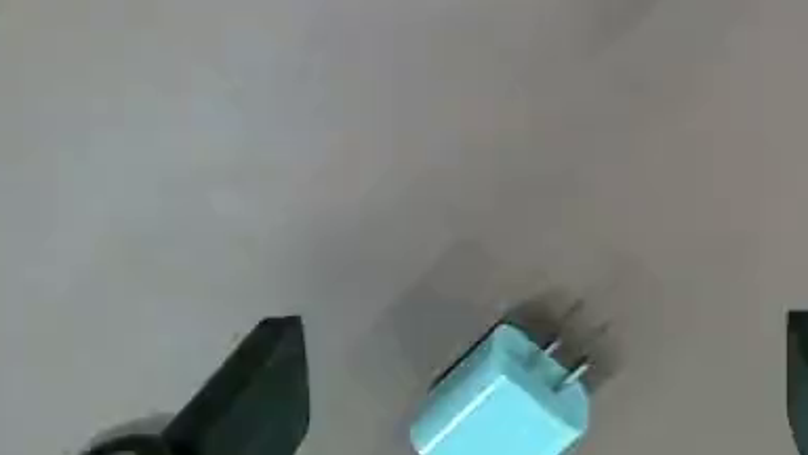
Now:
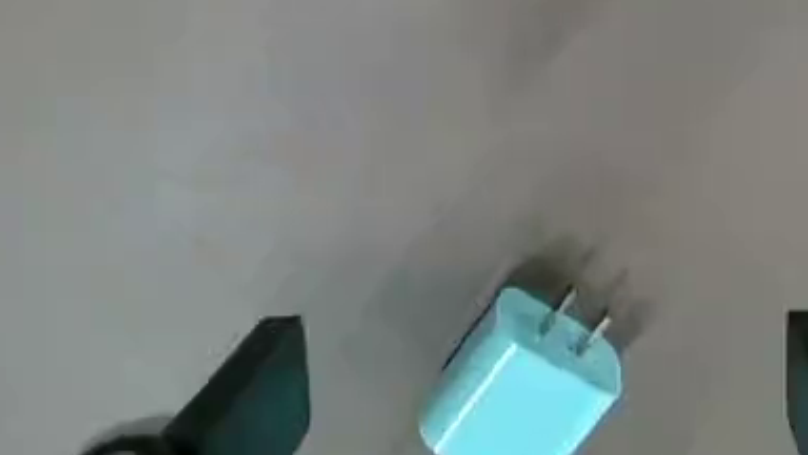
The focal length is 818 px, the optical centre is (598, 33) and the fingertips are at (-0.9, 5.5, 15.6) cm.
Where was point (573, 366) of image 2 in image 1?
[549, 402]
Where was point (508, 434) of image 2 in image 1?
[486, 450]
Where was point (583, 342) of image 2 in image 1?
[561, 382]
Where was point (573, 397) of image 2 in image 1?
[546, 428]
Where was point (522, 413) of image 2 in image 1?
[502, 436]
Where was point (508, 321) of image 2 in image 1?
[499, 355]
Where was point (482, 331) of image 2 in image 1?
[475, 361]
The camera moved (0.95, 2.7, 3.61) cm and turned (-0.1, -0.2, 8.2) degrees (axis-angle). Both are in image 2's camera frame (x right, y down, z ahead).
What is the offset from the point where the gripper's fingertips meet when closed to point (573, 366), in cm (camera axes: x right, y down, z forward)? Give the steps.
In image 1: (549, 402)
Lens distortion: small
Without the rotation = (549, 402) rotated by (0.1, 0.2, -8.2) degrees = (605, 403)
Parallax in y = 403 - 366 = 37 px
Pixels from centre = 403 - 33 = 370 px
Depth = (focal length * move down - pixels from centre * move ahead) / parallax = (818 * 2.7 - 370 * 3.61) / 37 = (2208.6 - 1335.7) / 37 = 872.9 / 37 = 23.6 cm
Right of the camera = (x - centre x) * depth / focal length = (573 - 598) * 23.6 / 818 = -0.7 cm
Down from the camera = (y - centre y) * depth / focal length = (366 - 33) * 23.6 / 818 = 9.6 cm
Offset = (right, down, depth) - fingertips = (-0.7, 9.6, 23.6) - (-0.9, 5.5, 15.6) = (0.2, 4.1, 8.0) cm
Is that point where the fingertips would close? no
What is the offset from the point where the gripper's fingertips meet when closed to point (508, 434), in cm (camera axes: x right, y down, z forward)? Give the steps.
In image 1: (486, 450)
Lens distortion: small
Without the rotation = (486, 450) rotated by (0.1, 0.2, -8.2) degrees = (549, 460)
Parallax in x = 549 - 508 = 41 px
Pixels from centre = 549 - 598 = -49 px
Depth = (focal length * move right - pixels from centre * move ahead) / parallax = (818 * 0.95 - (-49) * 3.61) / 41 = (777.1 - (-176.89)) / 41 = 953.99 / 41 = 23.3 cm
Right of the camera = (x - centre x) * depth / focal length = (508 - 598) * 23.3 / 818 = -2.6 cm
Down from the camera = (y - centre y) * depth / focal length = (434 - 33) * 23.3 / 818 = 11.4 cm
Offset = (right, down, depth) - fingertips = (-2.6, 11.4, 23.3) - (-0.9, 5.5, 15.6) = (-1.7, 5.9, 7.7) cm
Is that point where the fingertips would close? no
